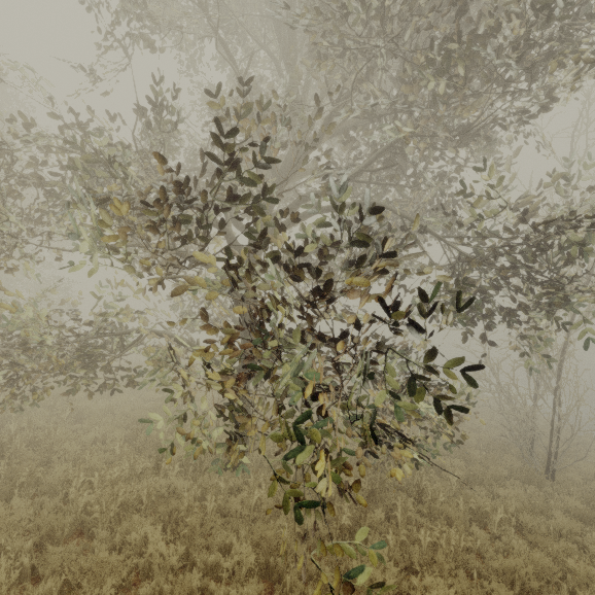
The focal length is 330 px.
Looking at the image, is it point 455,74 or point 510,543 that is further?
point 510,543

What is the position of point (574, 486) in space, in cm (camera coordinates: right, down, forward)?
(838, 572, 983)

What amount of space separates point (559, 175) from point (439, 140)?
3505 millimetres

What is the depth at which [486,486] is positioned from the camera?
9255 millimetres

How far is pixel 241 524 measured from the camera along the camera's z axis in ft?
19.6

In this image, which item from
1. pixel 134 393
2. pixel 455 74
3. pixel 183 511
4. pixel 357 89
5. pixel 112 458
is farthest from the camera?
pixel 134 393

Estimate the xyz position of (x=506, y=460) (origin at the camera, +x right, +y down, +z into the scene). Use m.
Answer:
(7.43, 5.80, 11.56)

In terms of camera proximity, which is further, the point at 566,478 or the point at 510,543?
the point at 566,478

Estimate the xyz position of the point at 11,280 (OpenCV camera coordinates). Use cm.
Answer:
(-1940, -112, 2238)

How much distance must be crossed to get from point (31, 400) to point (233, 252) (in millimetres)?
12665

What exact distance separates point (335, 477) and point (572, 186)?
274 inches

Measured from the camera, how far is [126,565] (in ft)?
16.1

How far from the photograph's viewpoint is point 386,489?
27.5 ft

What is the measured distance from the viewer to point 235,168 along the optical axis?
3294 mm

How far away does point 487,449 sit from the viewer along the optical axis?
13.7 meters

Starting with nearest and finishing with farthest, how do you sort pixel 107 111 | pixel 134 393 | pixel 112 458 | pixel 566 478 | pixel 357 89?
pixel 357 89, pixel 107 111, pixel 112 458, pixel 566 478, pixel 134 393

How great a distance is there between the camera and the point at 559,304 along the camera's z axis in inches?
222

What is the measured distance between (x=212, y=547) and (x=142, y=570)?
108 cm

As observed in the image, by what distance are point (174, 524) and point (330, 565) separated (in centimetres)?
272

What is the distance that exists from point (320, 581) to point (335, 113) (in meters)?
8.00

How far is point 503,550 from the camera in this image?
659 cm

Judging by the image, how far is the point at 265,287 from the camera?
11.7 ft

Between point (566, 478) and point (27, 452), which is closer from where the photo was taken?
point (27, 452)
